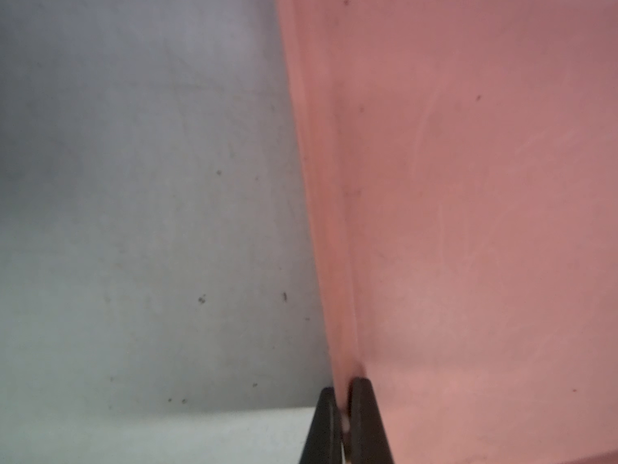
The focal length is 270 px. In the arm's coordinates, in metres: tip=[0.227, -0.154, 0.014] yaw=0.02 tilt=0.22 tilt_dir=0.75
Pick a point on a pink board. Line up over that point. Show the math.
Pink board: pixel (504, 125)
Where the gripper would land: (325, 394)
Offset right in the picture ~ 0.048 m
Offset up in the picture ~ 0.082 m
Picture right, in the arm's axes = (cos(yaw), sin(yaw)) = (cos(0.02), sin(0.02)) = (1.000, 0.020)
Picture up, in the arm's axes = (-sin(yaw), cos(yaw)) = (-0.020, 1.000)
Move = offset right * picture right + offset up * picture up = 0.048 * (1.000, 0.020) + 0.082 * (-0.020, 1.000) = (0.046, 0.083) m
Goal = tip + move = (0.227, -0.154) + (0.046, 0.083) = (0.273, -0.071) m
Length of the move = sqrt(0.046**2 + 0.083**2) = 0.095 m
Already lined up (within 0.02 m)? 0.095 >= 0.02, so no
